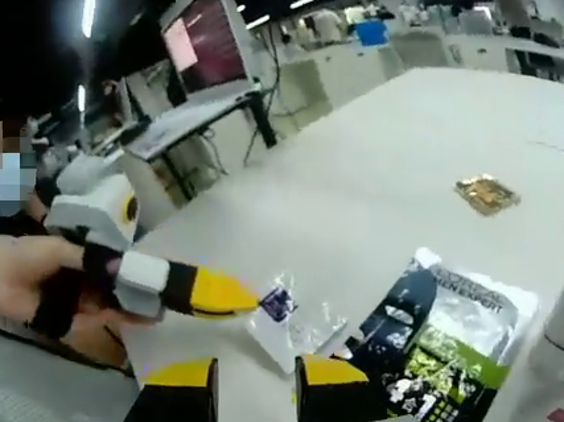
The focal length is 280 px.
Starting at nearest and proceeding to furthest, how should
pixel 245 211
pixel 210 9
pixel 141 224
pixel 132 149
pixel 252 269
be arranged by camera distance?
1. pixel 252 269
2. pixel 245 211
3. pixel 210 9
4. pixel 132 149
5. pixel 141 224

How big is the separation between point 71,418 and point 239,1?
5432mm

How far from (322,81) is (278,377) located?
2977 mm

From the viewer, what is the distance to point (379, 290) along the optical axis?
211mm

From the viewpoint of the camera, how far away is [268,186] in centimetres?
43.5

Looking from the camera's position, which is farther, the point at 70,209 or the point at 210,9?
the point at 210,9

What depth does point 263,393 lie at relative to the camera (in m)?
0.166

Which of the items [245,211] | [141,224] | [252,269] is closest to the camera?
[252,269]

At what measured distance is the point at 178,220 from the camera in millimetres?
446

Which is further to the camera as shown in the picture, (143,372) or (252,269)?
(252,269)

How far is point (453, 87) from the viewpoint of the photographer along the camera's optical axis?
1.980ft

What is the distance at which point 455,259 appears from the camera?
207 mm

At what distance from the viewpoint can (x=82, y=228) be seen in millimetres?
174

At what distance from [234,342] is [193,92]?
0.662 metres

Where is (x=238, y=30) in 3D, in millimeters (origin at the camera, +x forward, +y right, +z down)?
(438, -71, -336)

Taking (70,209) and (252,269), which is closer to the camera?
(70,209)

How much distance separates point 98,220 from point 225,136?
1.763 m

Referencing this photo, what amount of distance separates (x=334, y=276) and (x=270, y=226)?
0.412 ft

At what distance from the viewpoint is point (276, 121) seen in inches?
133.43

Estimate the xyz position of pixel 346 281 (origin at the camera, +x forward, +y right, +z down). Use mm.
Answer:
(231, 56, 60)

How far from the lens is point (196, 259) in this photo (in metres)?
0.335

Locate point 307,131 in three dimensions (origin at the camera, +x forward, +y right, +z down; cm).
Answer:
(60.5, 5.7, -17.7)

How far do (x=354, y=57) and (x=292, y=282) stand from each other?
2.555 meters
